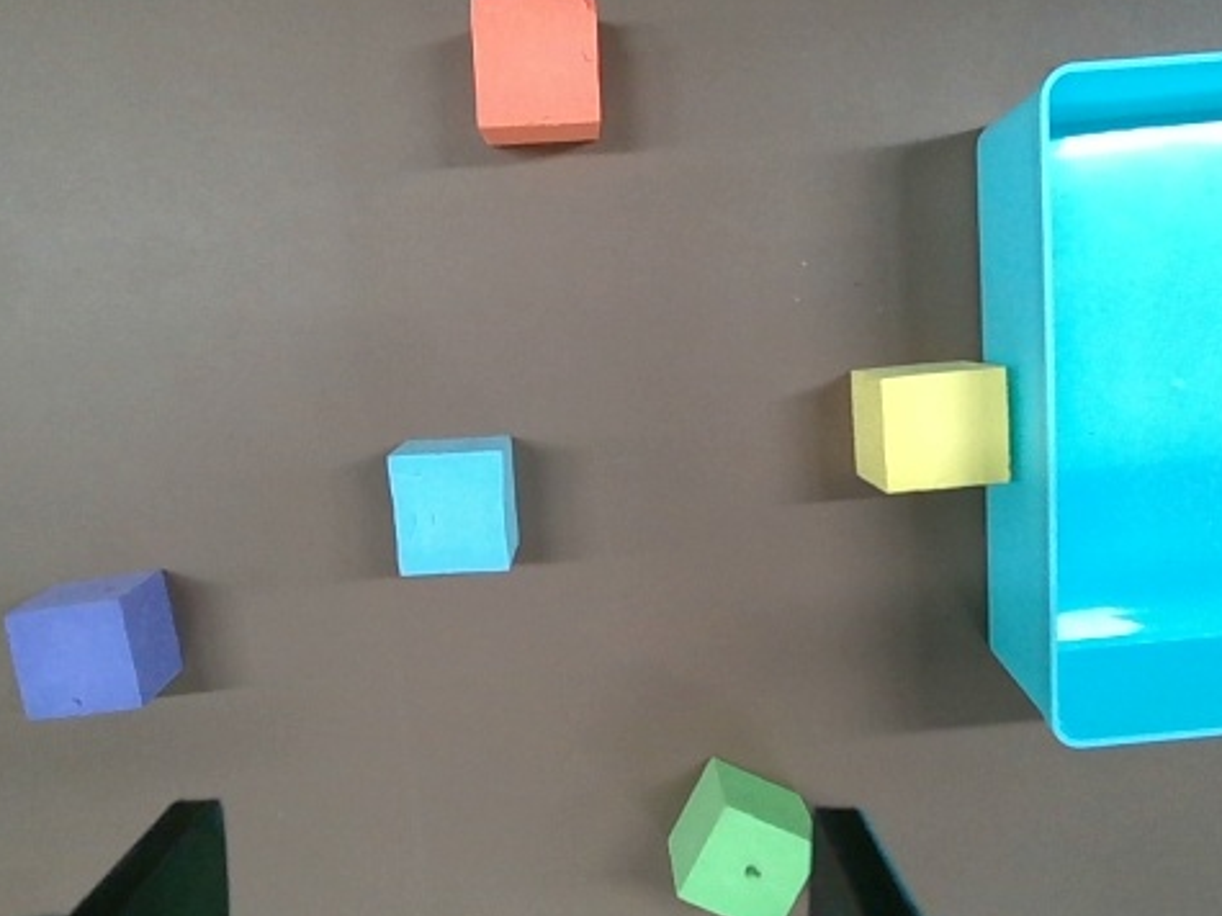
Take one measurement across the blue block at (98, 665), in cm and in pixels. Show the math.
Physical span ≈ 7.2 cm
Opposite edges: (82, 583), (107, 712)
Span in the image = √((107 − 82)² + (712 − 583)²) = 131 px
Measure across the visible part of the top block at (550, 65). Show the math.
Physical span ≈ 5.9 cm
Opposite edges: (473, 71), (597, 63)
Span in the image = √((597 − 473)² + (71 − 63)²) = 124 px
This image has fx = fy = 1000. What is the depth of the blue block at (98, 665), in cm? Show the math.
Depth = focal length × physical span / span in the image = 1000 × 7.2 / 131 = 55.0 cm
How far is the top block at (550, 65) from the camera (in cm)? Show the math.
Depth = focal length × physical span / span in the image = 1000 × 5.9 / 124 = 47.6 cm
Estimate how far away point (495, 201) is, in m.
0.540
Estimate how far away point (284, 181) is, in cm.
53.7
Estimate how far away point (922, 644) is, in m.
0.585
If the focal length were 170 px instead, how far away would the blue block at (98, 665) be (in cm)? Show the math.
Depth = focal length × physical span / span in the image = 170 × 7.2 / 131 = 9.3 cm
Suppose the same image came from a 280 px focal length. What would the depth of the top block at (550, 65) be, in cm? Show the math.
Depth = focal length × physical span / span in the image = 280 × 5.9 / 124 = 13.3 cm
